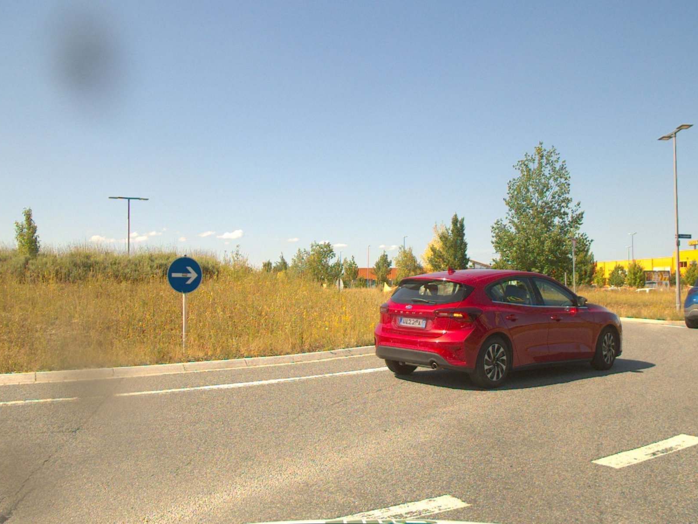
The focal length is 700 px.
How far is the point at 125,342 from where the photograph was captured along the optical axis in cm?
1102

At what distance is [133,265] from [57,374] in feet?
28.3

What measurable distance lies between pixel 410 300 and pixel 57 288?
350 inches

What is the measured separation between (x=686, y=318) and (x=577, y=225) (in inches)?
1297

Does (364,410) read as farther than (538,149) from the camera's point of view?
No

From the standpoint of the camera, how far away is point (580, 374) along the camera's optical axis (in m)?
10.1

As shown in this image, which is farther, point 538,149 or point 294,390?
point 538,149

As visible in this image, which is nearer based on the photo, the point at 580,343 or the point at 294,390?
the point at 294,390

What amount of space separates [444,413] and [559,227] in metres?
45.9

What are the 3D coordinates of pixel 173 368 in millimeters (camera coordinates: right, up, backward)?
(-2538, -1467, -10206)

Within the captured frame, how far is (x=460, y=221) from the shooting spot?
2306 inches

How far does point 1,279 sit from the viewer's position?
49.3 feet

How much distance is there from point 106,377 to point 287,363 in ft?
9.19

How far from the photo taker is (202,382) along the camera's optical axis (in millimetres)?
9256

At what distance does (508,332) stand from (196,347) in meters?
5.16

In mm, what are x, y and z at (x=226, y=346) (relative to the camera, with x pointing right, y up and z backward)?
(-2023, -1327, -11649)

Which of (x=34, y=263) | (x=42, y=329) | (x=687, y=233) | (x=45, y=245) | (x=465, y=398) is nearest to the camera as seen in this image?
(x=465, y=398)

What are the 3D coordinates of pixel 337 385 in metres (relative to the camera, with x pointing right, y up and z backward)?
(-0.14, -1.50, -8.98)

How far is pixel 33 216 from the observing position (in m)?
19.3

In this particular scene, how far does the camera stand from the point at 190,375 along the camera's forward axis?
9.77 metres

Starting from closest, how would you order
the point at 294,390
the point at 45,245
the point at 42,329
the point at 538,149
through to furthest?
the point at 294,390 → the point at 42,329 → the point at 45,245 → the point at 538,149

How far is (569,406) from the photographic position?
300 inches

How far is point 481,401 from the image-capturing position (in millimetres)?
7909
